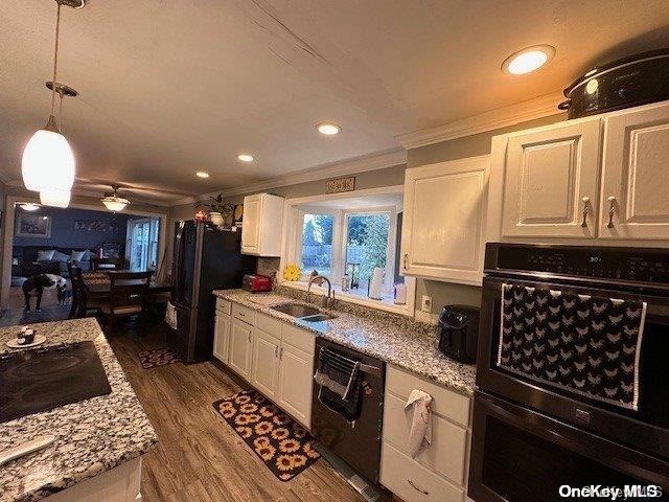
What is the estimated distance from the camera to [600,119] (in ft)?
3.42

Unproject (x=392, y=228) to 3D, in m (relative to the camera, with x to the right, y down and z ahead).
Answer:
(0.62, -0.24, 2.99)

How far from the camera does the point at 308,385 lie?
2121mm

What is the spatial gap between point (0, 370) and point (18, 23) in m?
1.43

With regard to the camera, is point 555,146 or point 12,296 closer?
point 555,146

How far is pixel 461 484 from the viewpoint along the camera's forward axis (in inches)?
52.1

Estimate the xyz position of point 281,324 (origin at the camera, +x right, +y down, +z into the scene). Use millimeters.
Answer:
(-455, 635, 2408)

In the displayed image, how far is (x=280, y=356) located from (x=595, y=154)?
2342 mm

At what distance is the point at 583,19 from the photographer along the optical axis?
3.13ft

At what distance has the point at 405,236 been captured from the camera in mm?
1949

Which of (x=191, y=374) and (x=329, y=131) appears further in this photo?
(x=191, y=374)

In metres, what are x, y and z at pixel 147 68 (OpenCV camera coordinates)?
(-0.93, -0.91, 1.40)

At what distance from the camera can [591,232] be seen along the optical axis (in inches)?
40.9

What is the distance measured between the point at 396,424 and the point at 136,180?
475 centimetres

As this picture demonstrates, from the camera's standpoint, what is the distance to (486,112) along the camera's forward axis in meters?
1.64

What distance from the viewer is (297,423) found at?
2320 millimetres

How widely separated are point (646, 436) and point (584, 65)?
4.59 feet

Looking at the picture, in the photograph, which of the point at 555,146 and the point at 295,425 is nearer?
the point at 555,146

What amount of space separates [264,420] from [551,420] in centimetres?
207

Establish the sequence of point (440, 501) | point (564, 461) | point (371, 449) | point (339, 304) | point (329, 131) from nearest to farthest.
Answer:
point (564, 461), point (440, 501), point (371, 449), point (329, 131), point (339, 304)

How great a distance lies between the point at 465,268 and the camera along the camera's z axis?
1.65m

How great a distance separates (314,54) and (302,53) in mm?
50

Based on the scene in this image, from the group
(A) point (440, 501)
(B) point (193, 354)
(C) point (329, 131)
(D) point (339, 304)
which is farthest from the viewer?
(B) point (193, 354)
